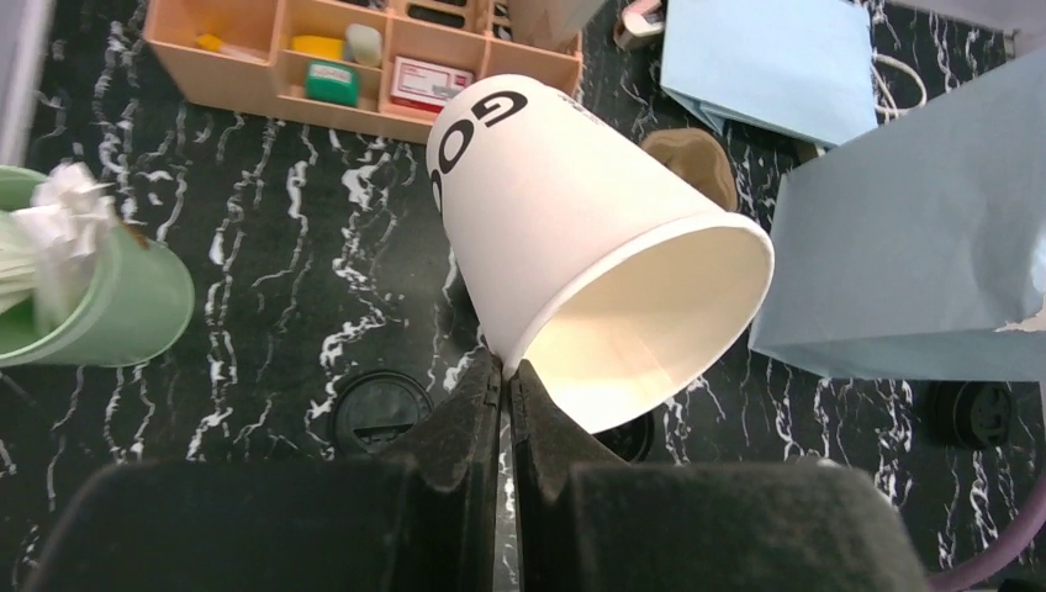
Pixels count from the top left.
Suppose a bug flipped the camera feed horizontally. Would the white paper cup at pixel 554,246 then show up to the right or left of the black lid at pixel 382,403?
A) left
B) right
A
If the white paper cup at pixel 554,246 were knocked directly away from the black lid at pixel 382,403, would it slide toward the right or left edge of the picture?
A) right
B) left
A
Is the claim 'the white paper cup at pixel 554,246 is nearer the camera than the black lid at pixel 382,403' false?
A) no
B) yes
A
